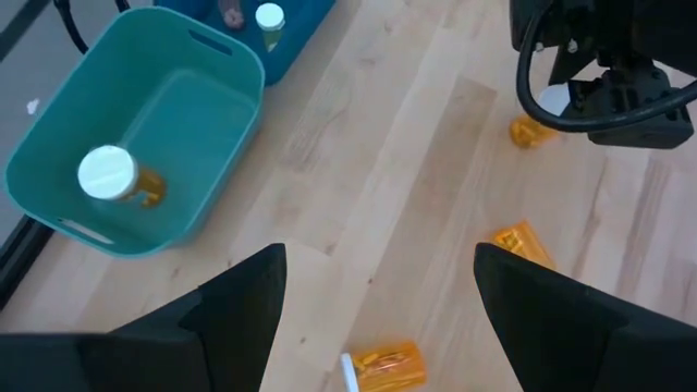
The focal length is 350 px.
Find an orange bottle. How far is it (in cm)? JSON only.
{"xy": [386, 369], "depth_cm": 29.8}
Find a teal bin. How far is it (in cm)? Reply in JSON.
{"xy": [158, 97], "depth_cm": 37.1}
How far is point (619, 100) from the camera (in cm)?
21.9
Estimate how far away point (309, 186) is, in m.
0.366
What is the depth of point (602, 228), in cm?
37.4
